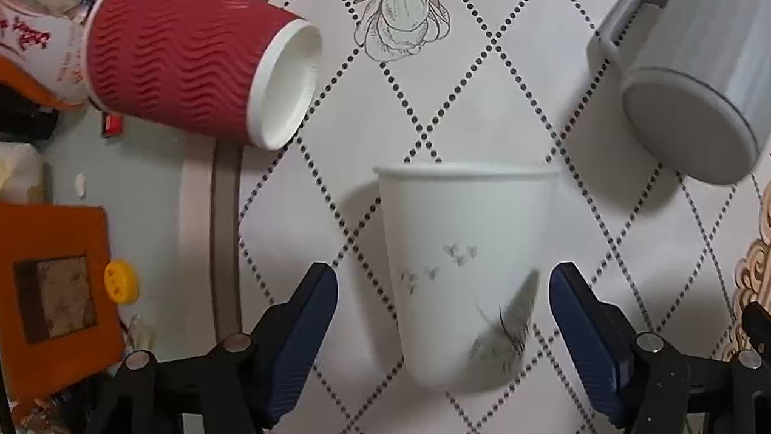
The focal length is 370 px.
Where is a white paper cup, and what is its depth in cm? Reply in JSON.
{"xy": [464, 273], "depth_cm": 11.6}
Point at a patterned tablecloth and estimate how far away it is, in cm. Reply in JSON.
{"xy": [439, 96], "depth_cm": 18.6}
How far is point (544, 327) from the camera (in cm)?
17.5
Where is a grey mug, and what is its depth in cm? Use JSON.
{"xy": [713, 60], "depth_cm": 11.4}
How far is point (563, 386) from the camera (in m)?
0.17
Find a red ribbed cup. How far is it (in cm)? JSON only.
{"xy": [190, 60], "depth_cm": 12.1}
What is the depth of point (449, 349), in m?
0.12
